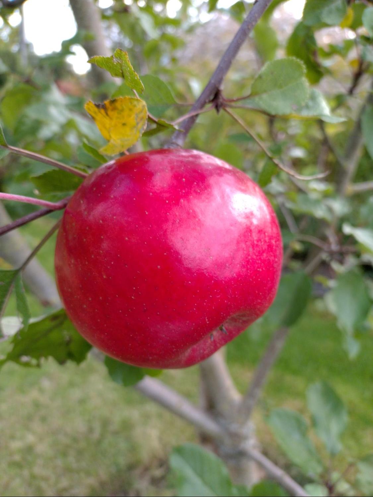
Input: How wide is the red apple, for grasping purposes? I need it in centimeters. Leave out the unit.
Output: 7.8
Input: Teleop here, how wide is the apple stem at (269,153) so I can set the jaws? I need it in centimeters. Leave out the unit.
Output: 0.2
Input: Next: overall length of the apple stem at (269,153). I need it in centimeters. Leave out the unit.
Output: 5.1
Input: Tell me how wide the yellow leaf at (119,122) is. I need it in centimeters. Leave out the unit.
Output: 2.1
